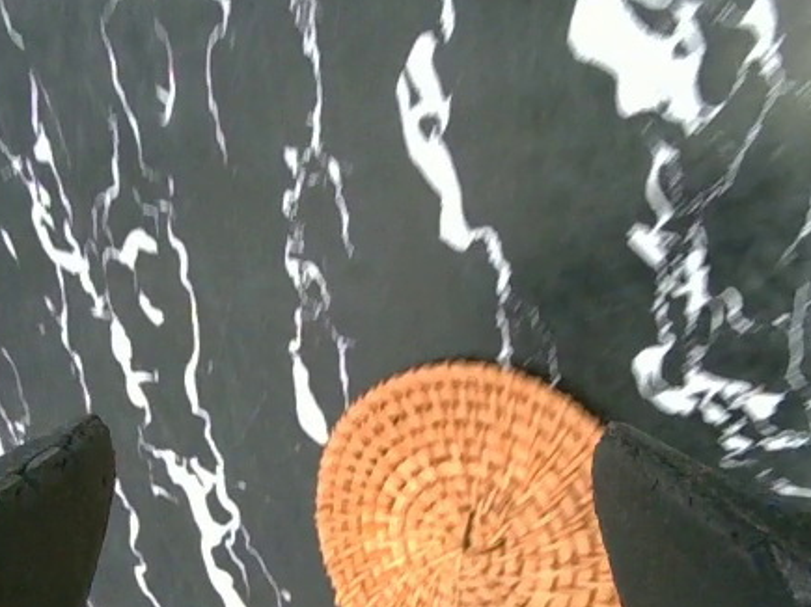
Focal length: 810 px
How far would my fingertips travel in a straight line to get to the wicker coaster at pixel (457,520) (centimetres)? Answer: 7.4 centimetres.
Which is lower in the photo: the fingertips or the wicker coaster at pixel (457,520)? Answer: The wicker coaster at pixel (457,520).
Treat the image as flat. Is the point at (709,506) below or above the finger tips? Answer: Below.
